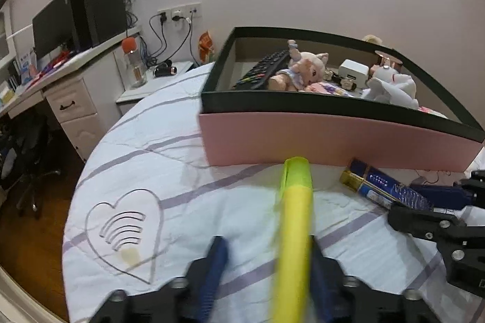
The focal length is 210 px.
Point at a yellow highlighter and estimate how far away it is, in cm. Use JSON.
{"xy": [291, 279], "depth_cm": 9.6}
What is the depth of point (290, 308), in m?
0.088
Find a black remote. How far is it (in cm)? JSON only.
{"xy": [255, 79], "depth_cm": 19.5}
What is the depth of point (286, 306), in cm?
8.9
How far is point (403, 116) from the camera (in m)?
0.121
